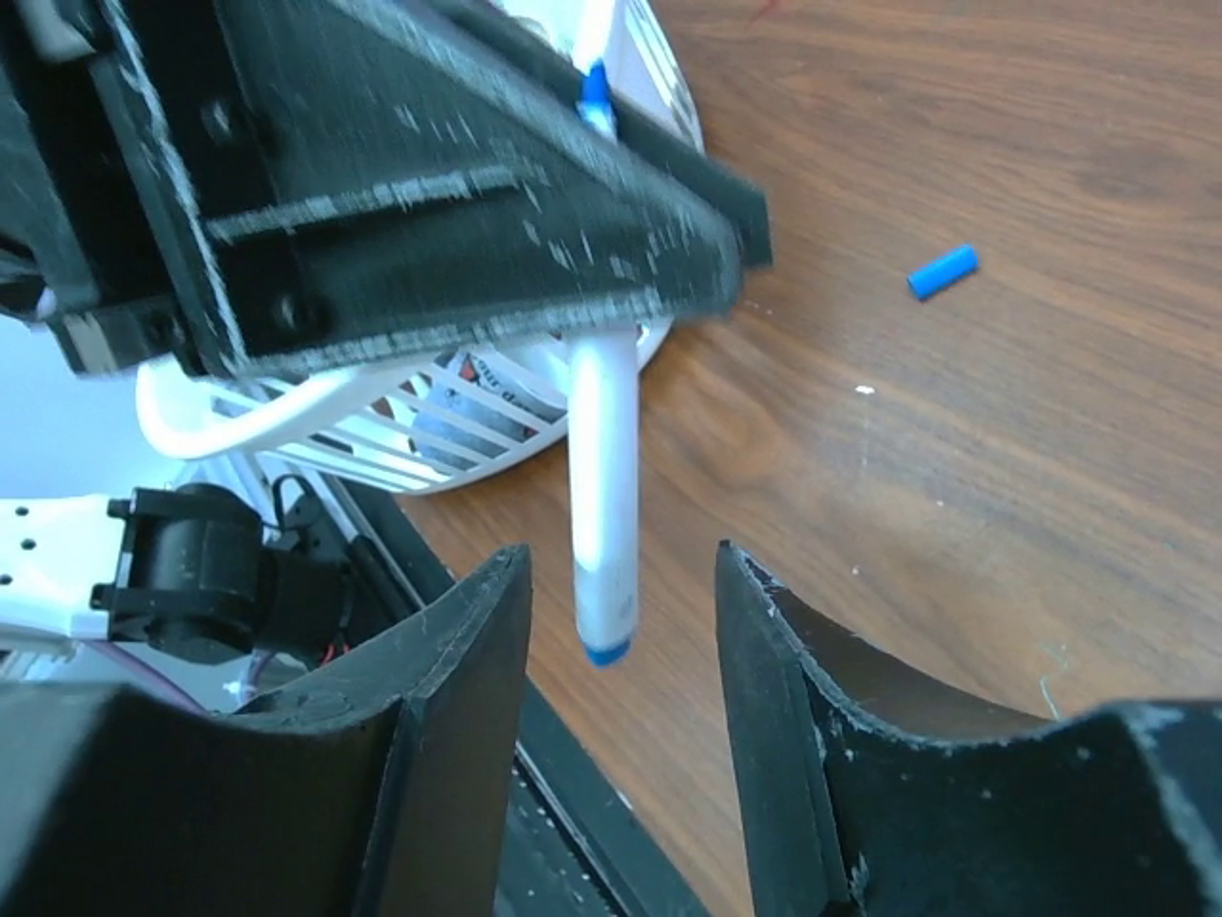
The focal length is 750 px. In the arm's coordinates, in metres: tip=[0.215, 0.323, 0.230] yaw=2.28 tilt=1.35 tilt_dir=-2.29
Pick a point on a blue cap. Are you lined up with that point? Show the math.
Blue cap: at (927, 281)
Spot straight below the gripper: (619, 560)
Offset right in the image ~ 0.047 m
Offset up in the image ~ 0.185 m
Image right, in the arm's axes = (cos(yaw), sin(yaw)) = (cos(2.28), sin(2.28)) = (-0.651, 0.759)
Image up, in the arm's axes = (-sin(yaw), cos(yaw)) = (-0.759, -0.651)
Move = offset right * image right + offset up * image up = 0.047 * (-0.651, 0.759) + 0.185 * (-0.759, -0.651) = (-0.171, -0.085) m
Goal = tip + move = (0.215, 0.323) + (-0.171, -0.085) = (0.044, 0.238) m
Length of the move = sqrt((-0.171)**2 + (-0.085)**2) = 0.191 m
Lined up (within 0.02 m)? 0.191 >= 0.02, so no
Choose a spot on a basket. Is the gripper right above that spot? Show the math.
Basket: at (426, 425)
Spot straight below the gripper: (619, 560)
Offset right in the image ~ -0.205 m
Offset up in the image ~ 0.147 m
Image right, in the arm's axes = (cos(yaw), sin(yaw)) = (cos(2.28), sin(2.28)) = (-0.651, 0.759)
Image up, in the arm's axes = (-sin(yaw), cos(yaw)) = (-0.759, -0.651)
Move = offset right * image right + offset up * image up = -0.205 * (-0.651, 0.759) + 0.147 * (-0.759, -0.651) = (0.022, -0.251) m
Goal = tip + move = (0.215, 0.323) + (0.022, -0.251) = (0.237, 0.072) m
Length of the move = sqrt(0.022**2 + (-0.251)**2) = 0.252 m
Lined up (within 0.02 m)? 0.252 >= 0.02, so no
